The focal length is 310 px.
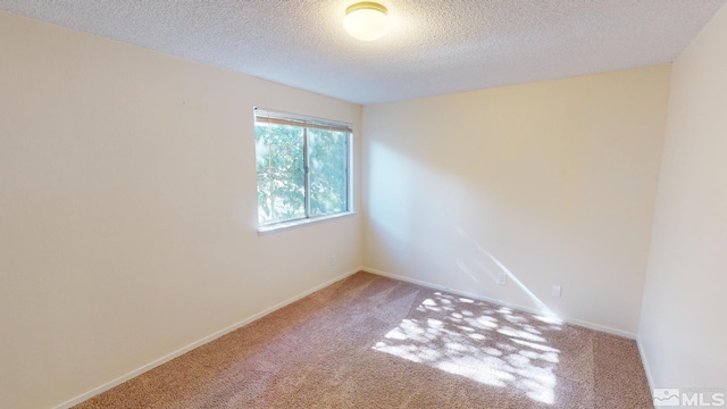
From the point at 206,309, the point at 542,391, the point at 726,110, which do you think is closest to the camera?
the point at 726,110

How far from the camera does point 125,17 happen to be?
1.57m

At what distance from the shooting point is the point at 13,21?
5.08ft

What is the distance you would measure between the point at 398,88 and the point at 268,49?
1.35 meters

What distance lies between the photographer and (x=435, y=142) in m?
3.40

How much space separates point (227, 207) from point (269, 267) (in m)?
0.73

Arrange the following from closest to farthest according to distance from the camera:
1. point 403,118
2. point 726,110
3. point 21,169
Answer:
point 726,110 < point 21,169 < point 403,118

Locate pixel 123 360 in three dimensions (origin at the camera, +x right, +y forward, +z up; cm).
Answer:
(-158, 204, -103)

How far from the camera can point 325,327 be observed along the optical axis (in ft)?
8.94

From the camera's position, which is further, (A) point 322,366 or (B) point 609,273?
(B) point 609,273

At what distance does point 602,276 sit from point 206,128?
3477 millimetres

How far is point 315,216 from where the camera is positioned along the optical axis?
11.6 feet

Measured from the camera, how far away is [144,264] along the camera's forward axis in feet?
6.93

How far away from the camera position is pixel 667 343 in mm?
1787

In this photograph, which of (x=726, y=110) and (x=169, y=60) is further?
(x=169, y=60)

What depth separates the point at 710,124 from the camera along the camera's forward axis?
146cm

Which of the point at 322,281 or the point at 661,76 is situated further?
the point at 322,281

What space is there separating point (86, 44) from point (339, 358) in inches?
100

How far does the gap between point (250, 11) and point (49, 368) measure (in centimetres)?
225

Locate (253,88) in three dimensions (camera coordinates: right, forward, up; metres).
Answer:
(-0.95, 2.68, 1.01)

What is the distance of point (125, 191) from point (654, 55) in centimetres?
360

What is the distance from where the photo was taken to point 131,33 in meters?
1.77

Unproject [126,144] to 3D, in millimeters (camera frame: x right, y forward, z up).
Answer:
(-1512, 1978, 381)
